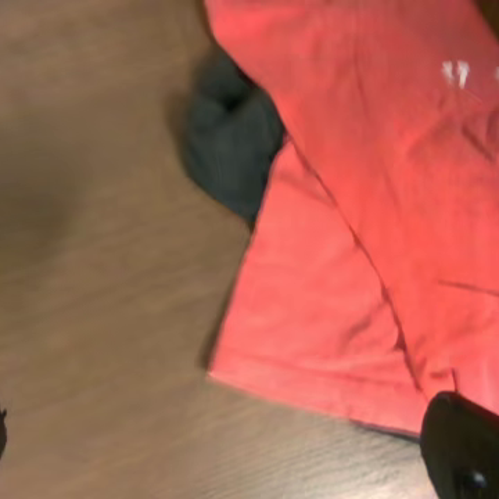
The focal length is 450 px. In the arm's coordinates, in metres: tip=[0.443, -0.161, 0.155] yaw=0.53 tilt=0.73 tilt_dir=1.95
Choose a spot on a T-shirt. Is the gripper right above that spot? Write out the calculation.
T-shirt: pixel (452, 270)
Spot straight below the gripper: (175, 393)
Offset right in the image ≈ 0.160 m
Offset up in the image ≈ 0.069 m
Image right, in the arm's axes = (cos(yaw), sin(yaw)) = (cos(0.53), sin(0.53)) = (0.863, 0.506)
Image up, in the arm's axes = (-sin(yaw), cos(yaw)) = (-0.506, 0.863)
Move = offset right × image right + offset up × image up = 0.160 × (0.863, 0.506) + 0.069 × (-0.506, 0.863) = (0.103, 0.141) m
Target = tip + move = (0.443, -0.161) + (0.103, 0.141) = (0.546, -0.020) m
Length of the move = √(0.103² + 0.141²) = 0.175 m
Lined up (within 0.02 m)? 0.175 ≥ 0.02, so no
